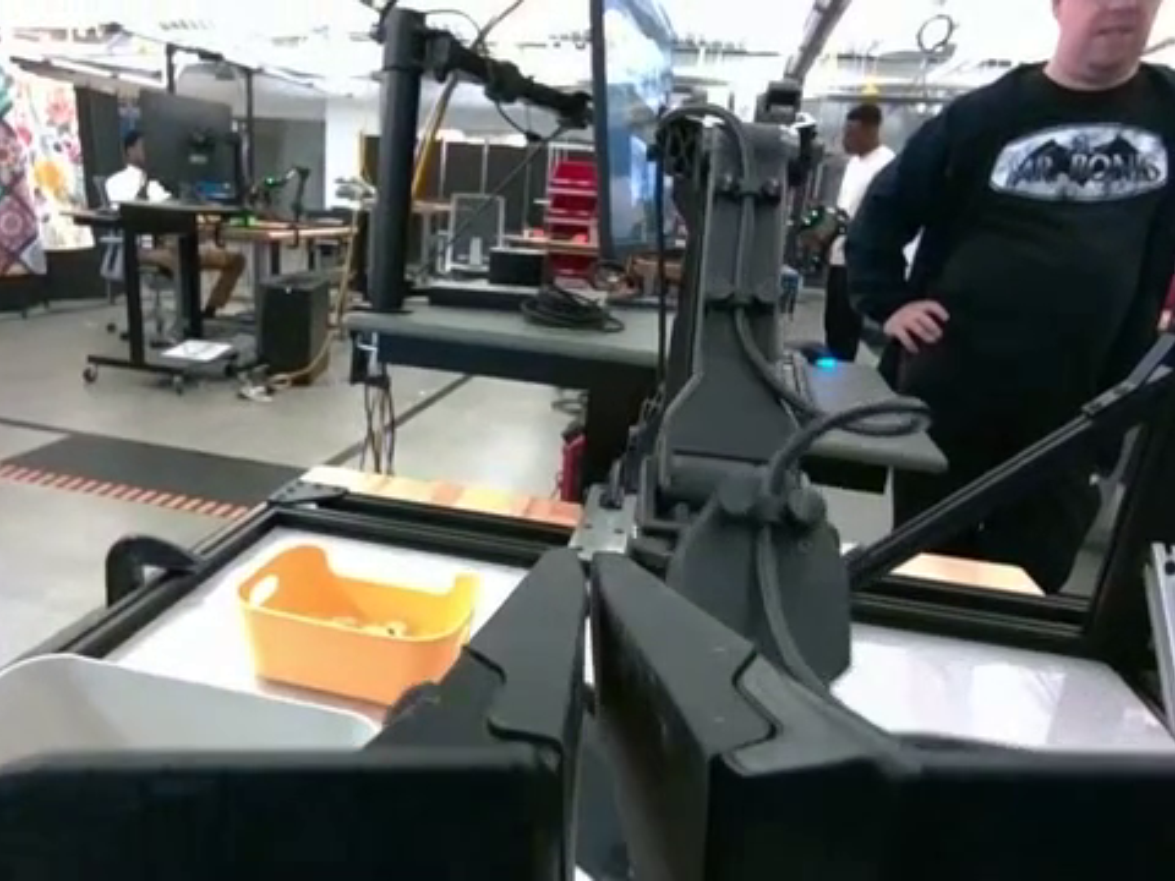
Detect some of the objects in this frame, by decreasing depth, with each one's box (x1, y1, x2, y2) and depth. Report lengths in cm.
colorful patchwork quilt: [10, 69, 93, 252]; 533.9 cm
black computer tower: [255, 272, 333, 374]; 433.2 cm
black computer monitor: [140, 91, 242, 201]; 396.8 cm
black computer monitor: [590, 0, 676, 259]; 103.7 cm
orange plastic basket: [237, 546, 480, 705]; 48.9 cm

